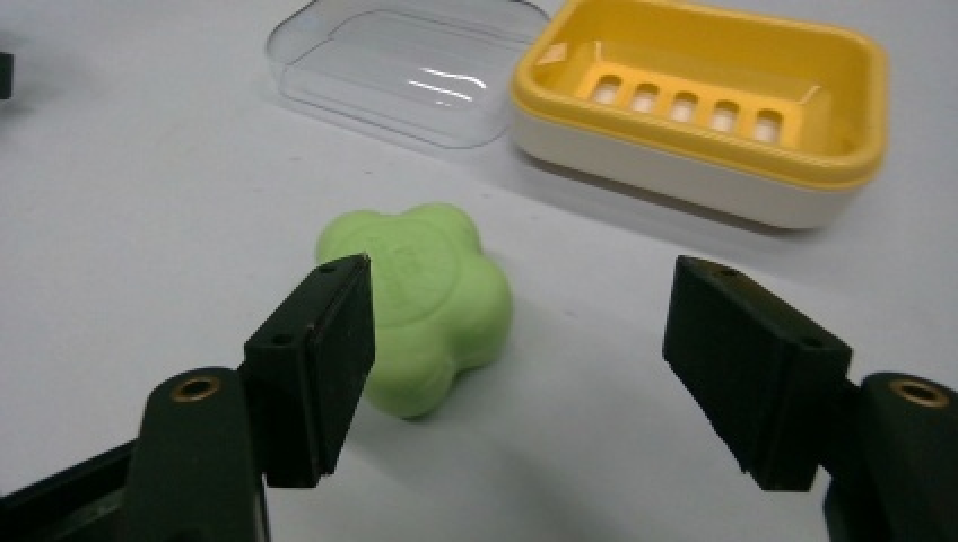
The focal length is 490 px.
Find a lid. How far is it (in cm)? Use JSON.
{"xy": [401, 64], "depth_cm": 26.0}
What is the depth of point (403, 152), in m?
0.219
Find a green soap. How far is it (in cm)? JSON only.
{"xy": [441, 285], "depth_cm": 13.3}
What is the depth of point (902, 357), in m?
0.151
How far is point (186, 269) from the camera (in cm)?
18.6
